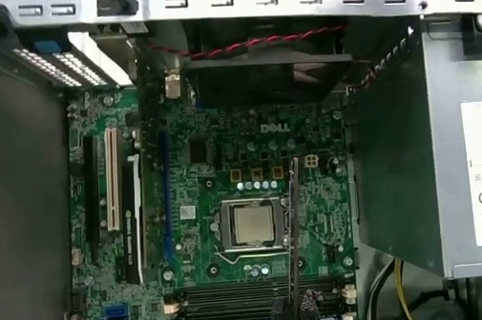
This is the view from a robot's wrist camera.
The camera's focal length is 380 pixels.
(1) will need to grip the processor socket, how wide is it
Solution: Maybe 5.5 centimetres.
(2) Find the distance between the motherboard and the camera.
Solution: 33.3 centimetres or so.
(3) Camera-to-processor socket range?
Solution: Somewhere near 32.8 centimetres.
